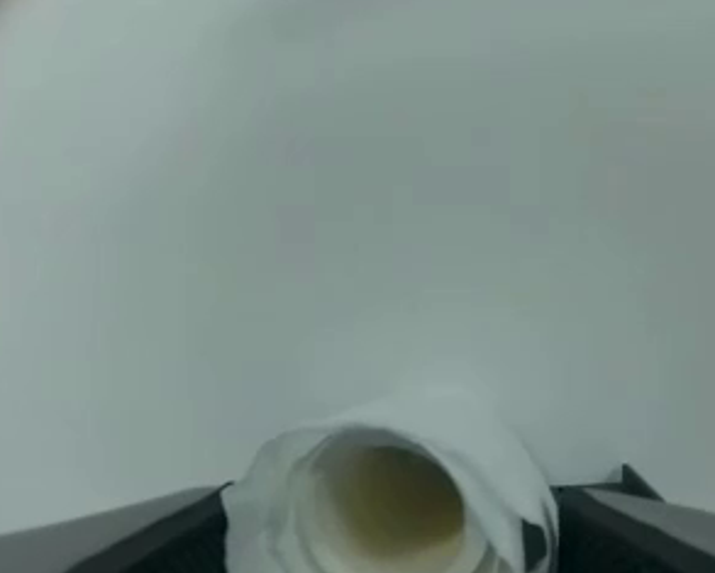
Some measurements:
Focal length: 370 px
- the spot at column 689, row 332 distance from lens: 141 mm
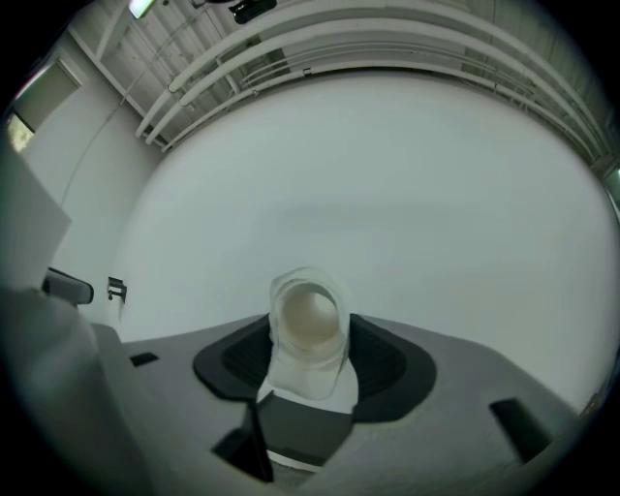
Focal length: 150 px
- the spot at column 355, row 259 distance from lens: 224 mm
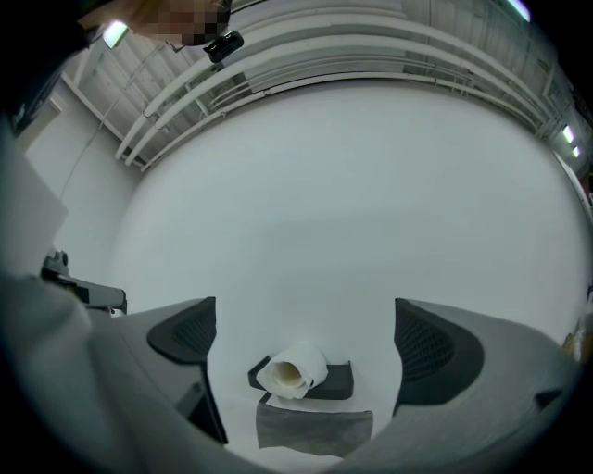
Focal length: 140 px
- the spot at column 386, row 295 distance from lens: 239 mm
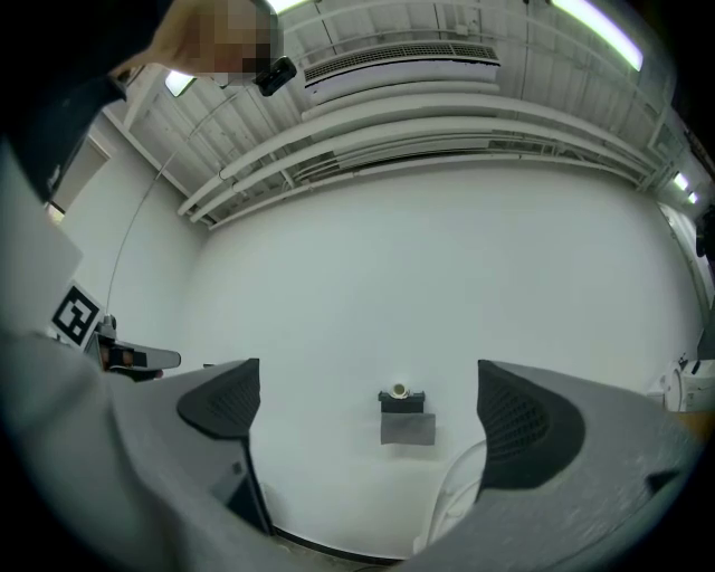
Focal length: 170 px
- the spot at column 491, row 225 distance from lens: 773 mm
